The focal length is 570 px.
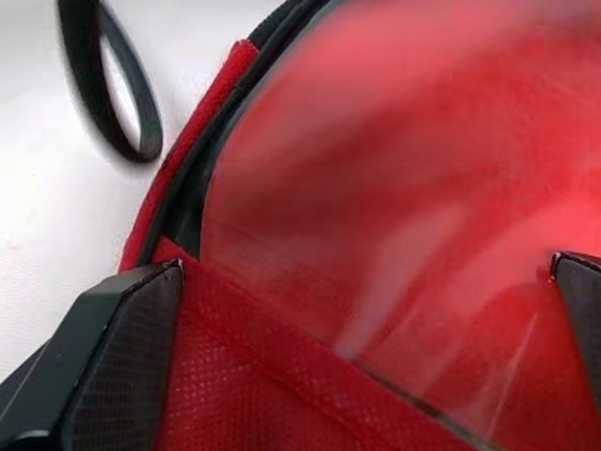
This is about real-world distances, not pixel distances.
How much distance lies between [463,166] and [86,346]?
0.259ft

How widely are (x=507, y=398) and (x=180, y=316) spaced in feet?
0.19

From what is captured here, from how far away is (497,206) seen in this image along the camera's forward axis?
0.361ft

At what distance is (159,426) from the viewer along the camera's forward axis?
0.300 feet

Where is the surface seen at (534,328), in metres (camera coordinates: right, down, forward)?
(0.042, 0.018, 0.099)

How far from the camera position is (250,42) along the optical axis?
0.410 ft

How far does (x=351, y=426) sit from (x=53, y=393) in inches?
1.80

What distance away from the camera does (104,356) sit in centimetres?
6.8

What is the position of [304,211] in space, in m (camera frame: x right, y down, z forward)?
(0.001, -0.003, 0.108)

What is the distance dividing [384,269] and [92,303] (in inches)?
2.07

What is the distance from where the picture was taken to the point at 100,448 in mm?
66

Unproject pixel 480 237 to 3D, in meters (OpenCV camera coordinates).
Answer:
(0.035, 0.002, 0.108)

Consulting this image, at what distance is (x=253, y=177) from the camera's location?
11.1 centimetres

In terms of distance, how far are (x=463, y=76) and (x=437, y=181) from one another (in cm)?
2.7

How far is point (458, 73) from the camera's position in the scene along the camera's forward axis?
12.2cm

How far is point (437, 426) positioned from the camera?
0.286 feet

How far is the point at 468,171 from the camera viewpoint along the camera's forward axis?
113 millimetres

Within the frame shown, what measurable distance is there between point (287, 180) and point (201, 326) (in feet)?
0.11
